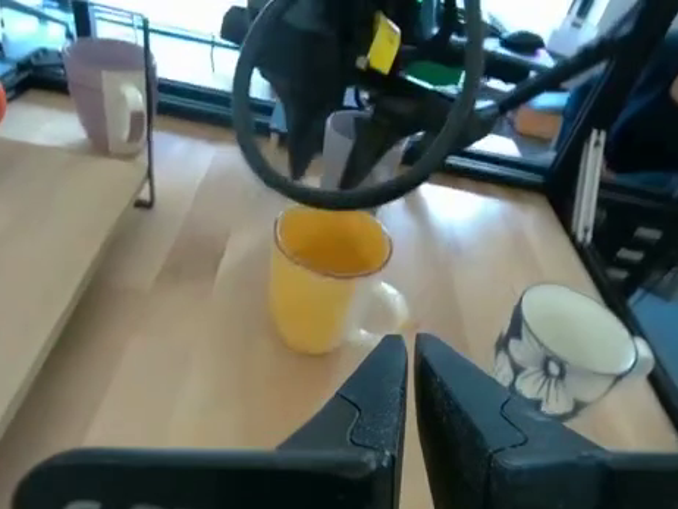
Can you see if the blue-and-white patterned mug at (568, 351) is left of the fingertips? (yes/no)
no
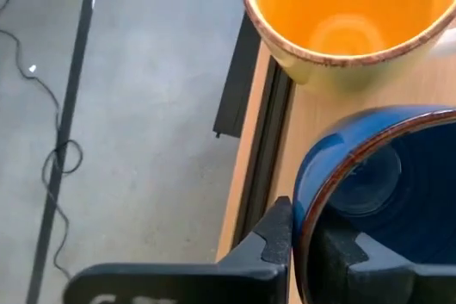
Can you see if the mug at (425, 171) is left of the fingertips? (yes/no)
no
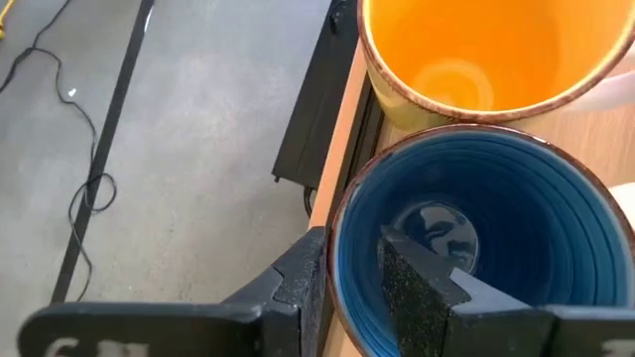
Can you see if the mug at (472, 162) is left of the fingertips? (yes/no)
no
